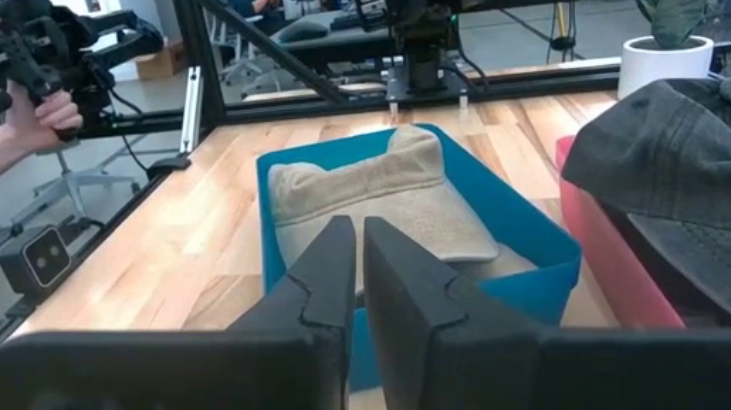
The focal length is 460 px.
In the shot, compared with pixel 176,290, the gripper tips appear higher.
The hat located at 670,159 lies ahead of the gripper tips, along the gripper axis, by 16.3 cm.
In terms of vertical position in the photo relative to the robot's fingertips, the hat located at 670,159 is further up.
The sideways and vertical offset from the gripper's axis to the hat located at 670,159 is 20.3 cm right and 4.3 cm down.
